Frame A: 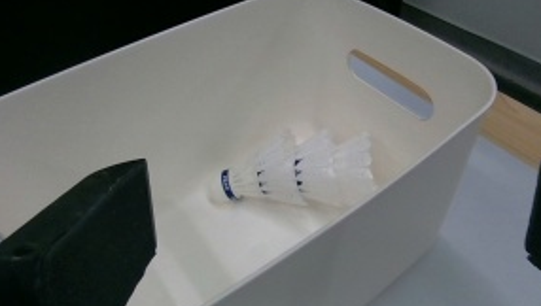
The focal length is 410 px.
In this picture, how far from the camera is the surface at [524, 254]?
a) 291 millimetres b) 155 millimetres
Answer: a) 291 millimetres
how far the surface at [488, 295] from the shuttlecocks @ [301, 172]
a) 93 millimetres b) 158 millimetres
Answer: b) 158 millimetres
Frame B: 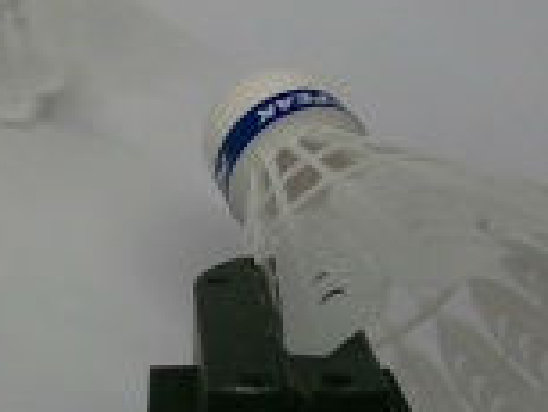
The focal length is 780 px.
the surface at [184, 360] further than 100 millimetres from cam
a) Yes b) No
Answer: a) Yes
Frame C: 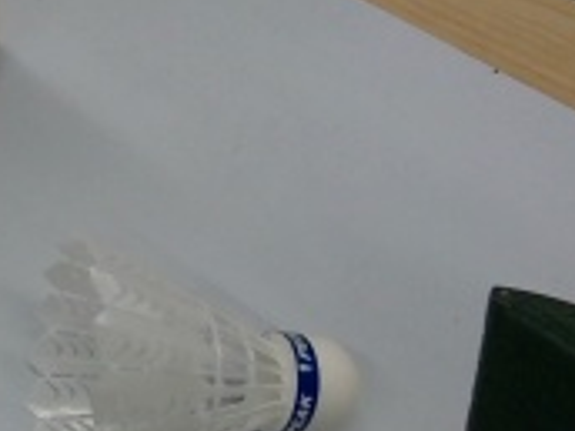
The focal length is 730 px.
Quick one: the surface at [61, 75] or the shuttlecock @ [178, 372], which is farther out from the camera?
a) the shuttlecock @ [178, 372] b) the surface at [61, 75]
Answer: b) the surface at [61, 75]
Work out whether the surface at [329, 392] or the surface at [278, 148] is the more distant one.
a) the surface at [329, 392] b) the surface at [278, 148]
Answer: b) the surface at [278, 148]
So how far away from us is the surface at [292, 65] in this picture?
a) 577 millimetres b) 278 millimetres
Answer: b) 278 millimetres
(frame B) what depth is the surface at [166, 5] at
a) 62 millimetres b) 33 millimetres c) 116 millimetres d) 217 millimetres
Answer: d) 217 millimetres
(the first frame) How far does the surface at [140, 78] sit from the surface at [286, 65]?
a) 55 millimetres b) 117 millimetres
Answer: b) 117 millimetres
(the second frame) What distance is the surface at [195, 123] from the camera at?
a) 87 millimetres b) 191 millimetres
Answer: b) 191 millimetres
